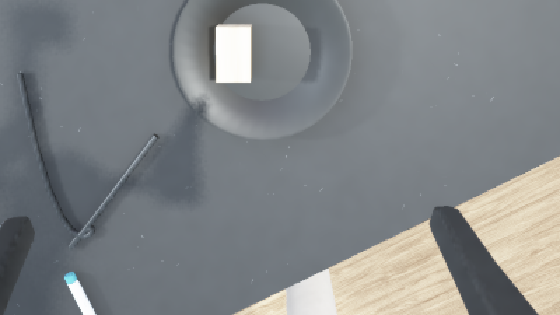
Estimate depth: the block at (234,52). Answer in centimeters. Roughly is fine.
~38 centimeters
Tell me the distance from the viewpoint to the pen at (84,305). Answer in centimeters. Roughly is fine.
~49 centimeters
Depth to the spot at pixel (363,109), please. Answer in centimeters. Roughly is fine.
~43 centimeters
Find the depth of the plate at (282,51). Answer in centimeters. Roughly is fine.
~41 centimeters
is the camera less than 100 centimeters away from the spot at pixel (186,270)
Yes
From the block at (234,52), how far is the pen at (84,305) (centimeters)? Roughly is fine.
~31 centimeters
